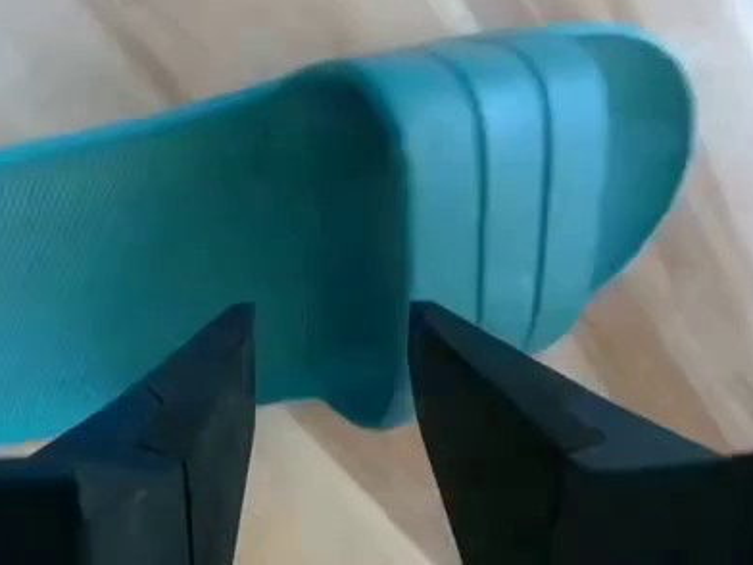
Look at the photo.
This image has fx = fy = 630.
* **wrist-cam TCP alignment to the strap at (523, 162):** right 0.048 metres, then up 0.015 metres
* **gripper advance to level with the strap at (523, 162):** 0.052 metres
